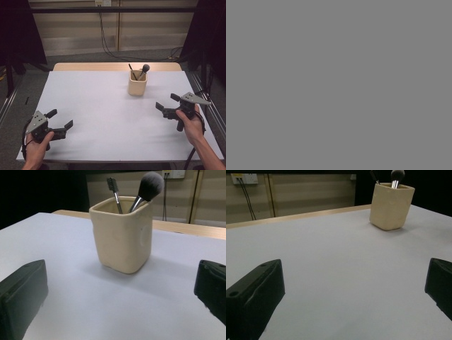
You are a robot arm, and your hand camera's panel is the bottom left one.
Okay, the thin spoolie brush at <114, 191> versus the cream square cup at <121, 235>: which one's closer to the camera? Answer in a sentence.
I'd say the cream square cup.
How much distance separates the camera from the spot at <214, 259>? Answer in a sentence.
It's 275 mm away.
I want to know how far the thin spoolie brush at <114, 191> is from the spot at <99, 307>. Tell me briefly.
Best guess: 198 mm.
